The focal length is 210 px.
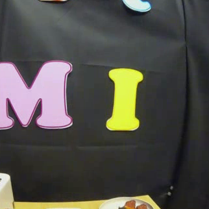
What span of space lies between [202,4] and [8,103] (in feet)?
3.904

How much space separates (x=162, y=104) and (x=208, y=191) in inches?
21.18

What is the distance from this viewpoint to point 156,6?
103.8 centimetres

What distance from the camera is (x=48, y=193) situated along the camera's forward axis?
2.646 ft

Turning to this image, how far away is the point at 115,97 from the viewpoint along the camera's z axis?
0.907 meters

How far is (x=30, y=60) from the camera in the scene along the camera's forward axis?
31.07 inches

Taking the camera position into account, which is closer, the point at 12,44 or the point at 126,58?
the point at 12,44

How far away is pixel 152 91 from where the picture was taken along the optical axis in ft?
3.181

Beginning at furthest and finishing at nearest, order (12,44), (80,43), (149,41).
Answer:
(149,41) > (80,43) > (12,44)

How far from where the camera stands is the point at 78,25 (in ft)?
2.836

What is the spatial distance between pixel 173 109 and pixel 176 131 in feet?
0.435

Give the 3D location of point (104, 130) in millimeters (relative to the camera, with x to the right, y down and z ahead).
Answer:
(0, 127, 887)

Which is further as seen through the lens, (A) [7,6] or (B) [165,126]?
(B) [165,126]

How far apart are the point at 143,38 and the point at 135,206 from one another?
2.760 feet

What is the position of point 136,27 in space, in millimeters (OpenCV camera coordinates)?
(173, -430, 966)

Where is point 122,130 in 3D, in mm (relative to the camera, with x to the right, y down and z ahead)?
(81, 127, 915)

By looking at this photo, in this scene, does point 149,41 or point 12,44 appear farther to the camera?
point 149,41

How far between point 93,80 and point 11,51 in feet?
1.209

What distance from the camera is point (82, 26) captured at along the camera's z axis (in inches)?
34.29

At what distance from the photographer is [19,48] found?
0.772 meters

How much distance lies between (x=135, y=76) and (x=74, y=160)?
0.501 m

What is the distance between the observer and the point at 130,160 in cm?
92.7

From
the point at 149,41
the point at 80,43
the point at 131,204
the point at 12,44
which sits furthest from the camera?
the point at 149,41
